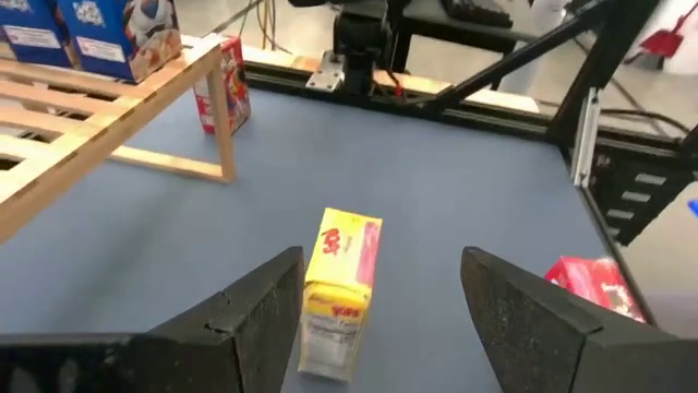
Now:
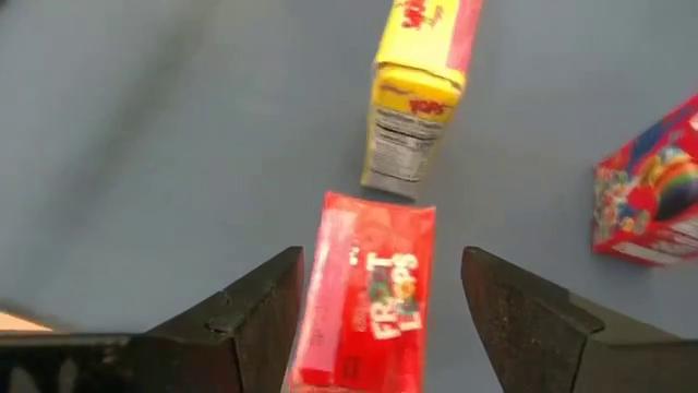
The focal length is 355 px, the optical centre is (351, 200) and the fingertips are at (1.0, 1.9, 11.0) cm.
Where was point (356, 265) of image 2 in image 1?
out of view
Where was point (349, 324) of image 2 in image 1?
out of view
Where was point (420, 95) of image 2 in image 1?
[339, 303]
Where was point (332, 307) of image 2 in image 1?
out of view
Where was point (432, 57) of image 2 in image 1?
[346, 275]
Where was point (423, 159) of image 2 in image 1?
[348, 349]
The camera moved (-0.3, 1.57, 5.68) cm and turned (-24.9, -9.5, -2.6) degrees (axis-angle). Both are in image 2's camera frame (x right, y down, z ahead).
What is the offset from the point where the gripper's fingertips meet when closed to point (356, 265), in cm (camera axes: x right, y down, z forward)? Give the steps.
Same point in image 1: out of view, so can't triangulate
Depth ≈ 12.8 cm
Right of the camera = (x - centre x) · depth / focal length = (356 - 351) · 12.8 / 355 = 0.2 cm
Down from the camera = (y - centre y) · depth / focal length = (265 - 200) · 12.8 / 355 = 2.3 cm
Offset = (right, down, depth) - fingertips = (0.2, 2.3, 12.8) - (1.0, 1.9, 11.0) = (-0.8, 0.4, 1.8) cm
Between the fingers? no
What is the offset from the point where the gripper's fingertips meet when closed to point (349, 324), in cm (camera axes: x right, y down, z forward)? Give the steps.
Same point in image 1: out of view, so can't triangulate
Depth ≈ 12.1 cm
Right of the camera = (x - centre x) · depth / focal length = (349 - 351) · 12.1 / 355 = -0.1 cm
Down from the camera = (y - centre y) · depth / focal length = (324 - 200) · 12.1 / 355 = 4.2 cm
Offset = (right, down, depth) - fingertips = (-0.1, 4.2, 12.1) - (1.0, 1.9, 11.0) = (-1.1, 2.3, 1.1) cm
Between the fingers? no
